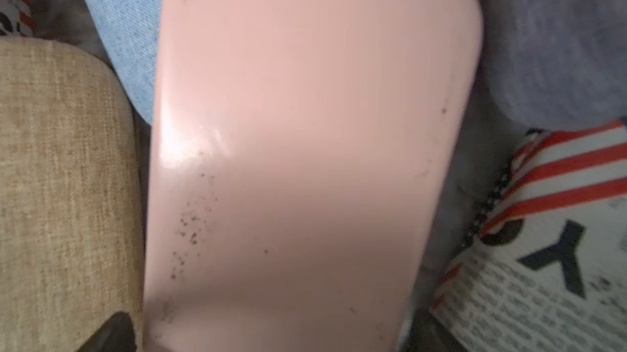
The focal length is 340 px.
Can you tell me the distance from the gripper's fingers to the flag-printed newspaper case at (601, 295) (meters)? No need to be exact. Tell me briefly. Straight-line range from the fingertips to the flag-printed newspaper case at (601, 295): 0.09 m.
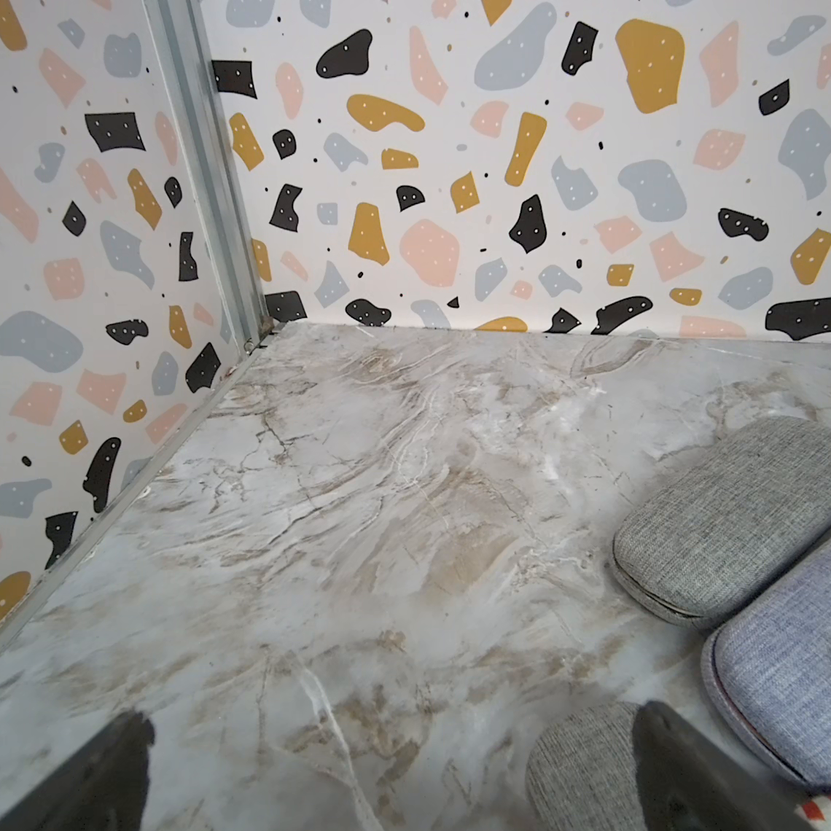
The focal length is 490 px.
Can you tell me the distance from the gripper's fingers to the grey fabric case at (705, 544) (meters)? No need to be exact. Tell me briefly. Straight-line range from the fingertips to the grey fabric case at (705, 544): 0.18 m.
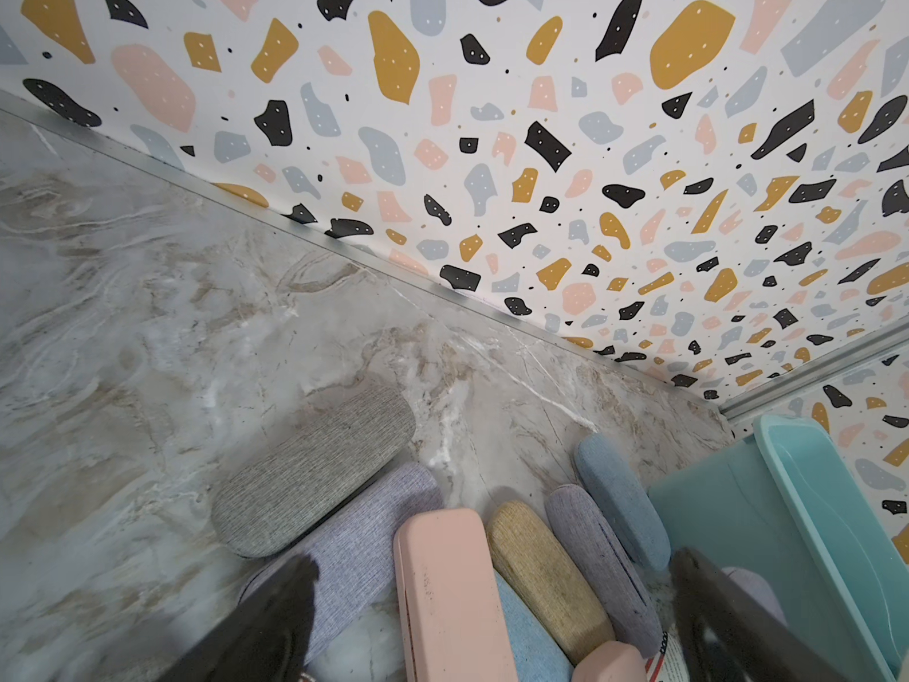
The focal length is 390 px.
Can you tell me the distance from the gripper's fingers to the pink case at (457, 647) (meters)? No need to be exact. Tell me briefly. Straight-line range from the fingertips to the pink case at (457, 647): 0.20 m.
